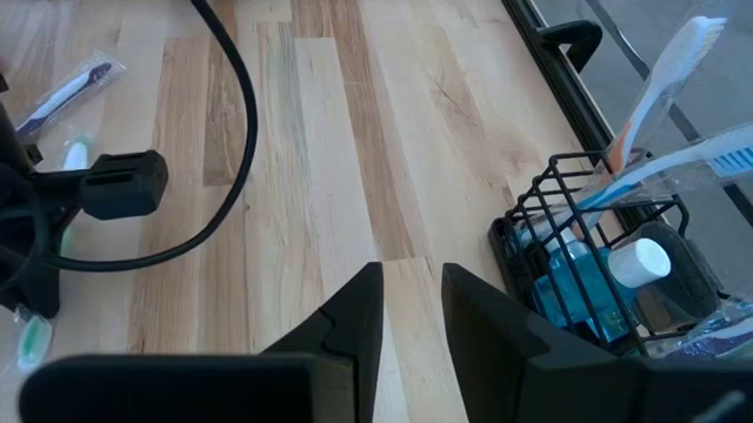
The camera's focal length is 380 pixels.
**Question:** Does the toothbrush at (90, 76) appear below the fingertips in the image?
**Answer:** No.

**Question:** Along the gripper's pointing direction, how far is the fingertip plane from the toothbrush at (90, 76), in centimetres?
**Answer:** 27.0 centimetres.

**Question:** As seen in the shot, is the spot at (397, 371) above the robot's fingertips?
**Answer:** No.

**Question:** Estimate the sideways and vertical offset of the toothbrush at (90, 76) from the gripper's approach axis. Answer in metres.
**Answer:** Left 0.272 metres, up 0.051 metres.

